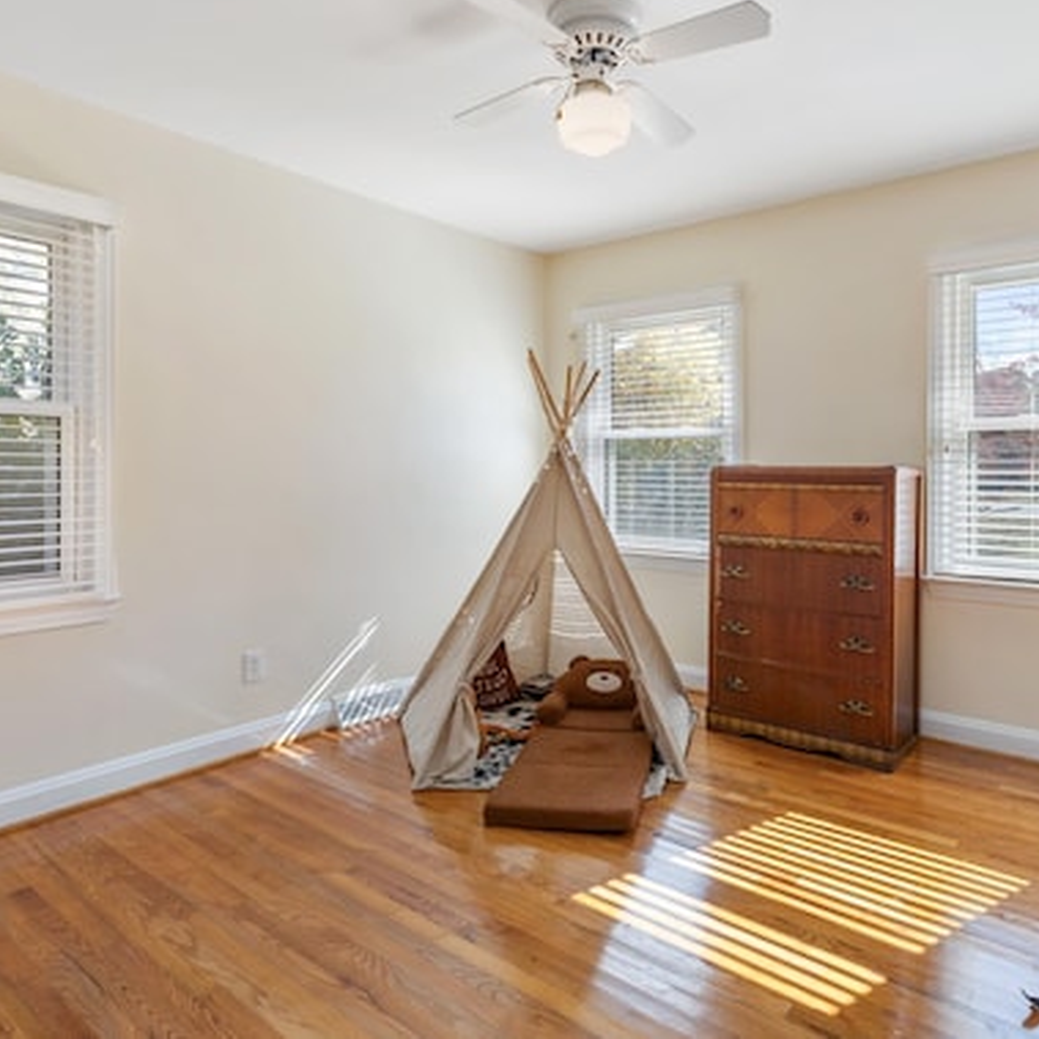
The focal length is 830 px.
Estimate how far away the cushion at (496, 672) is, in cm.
407.0
